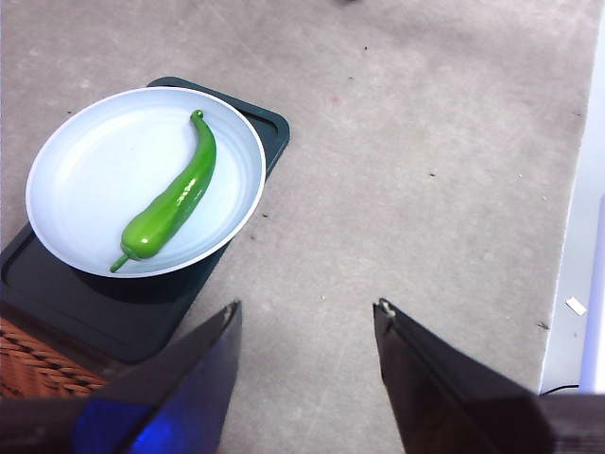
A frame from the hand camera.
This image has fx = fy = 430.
distance camera to the pepper = 0.343 metres
fingertip distance (the plate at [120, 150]) = 0.341 metres
the pepper L/R of the gripper = Left
